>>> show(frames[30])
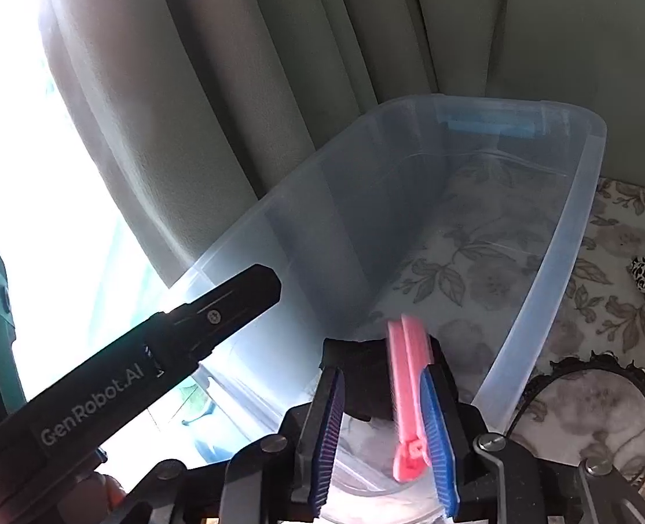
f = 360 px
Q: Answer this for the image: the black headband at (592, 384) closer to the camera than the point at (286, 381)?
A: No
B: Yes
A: B
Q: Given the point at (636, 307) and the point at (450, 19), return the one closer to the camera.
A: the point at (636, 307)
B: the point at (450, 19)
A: A
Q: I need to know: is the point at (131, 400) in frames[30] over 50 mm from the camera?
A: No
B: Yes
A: B
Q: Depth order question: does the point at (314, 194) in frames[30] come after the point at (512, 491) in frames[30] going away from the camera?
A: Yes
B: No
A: A
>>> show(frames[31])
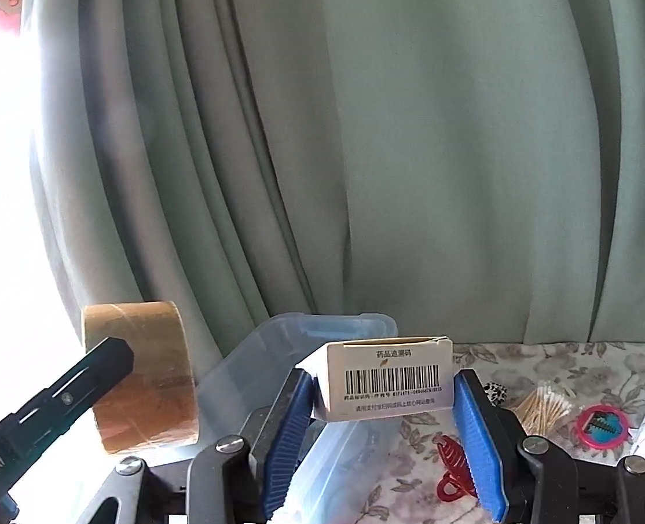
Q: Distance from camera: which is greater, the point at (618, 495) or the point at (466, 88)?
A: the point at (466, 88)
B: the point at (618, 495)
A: A
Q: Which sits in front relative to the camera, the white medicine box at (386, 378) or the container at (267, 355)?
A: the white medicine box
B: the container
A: A
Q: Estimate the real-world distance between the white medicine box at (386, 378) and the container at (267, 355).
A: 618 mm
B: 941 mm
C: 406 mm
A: C
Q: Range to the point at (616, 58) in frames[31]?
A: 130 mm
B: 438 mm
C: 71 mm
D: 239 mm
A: D
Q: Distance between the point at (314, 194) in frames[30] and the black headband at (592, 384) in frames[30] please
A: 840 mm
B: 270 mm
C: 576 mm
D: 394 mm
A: B
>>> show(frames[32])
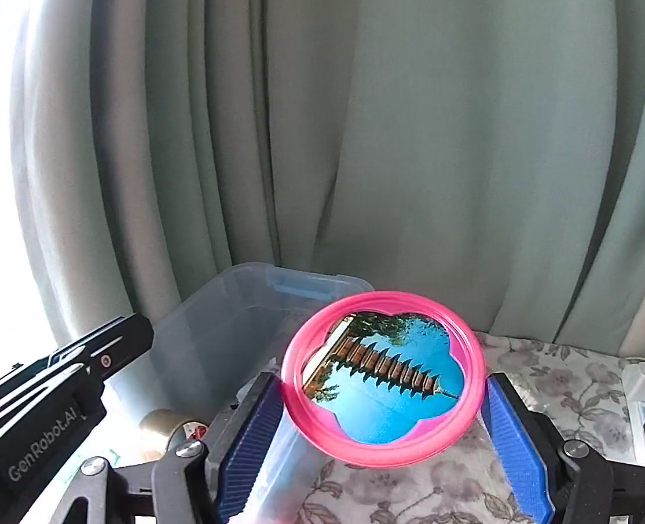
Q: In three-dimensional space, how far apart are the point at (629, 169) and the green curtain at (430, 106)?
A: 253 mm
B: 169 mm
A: A
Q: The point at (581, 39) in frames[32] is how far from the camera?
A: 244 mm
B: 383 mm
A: A
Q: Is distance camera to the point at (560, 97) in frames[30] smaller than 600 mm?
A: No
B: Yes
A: B
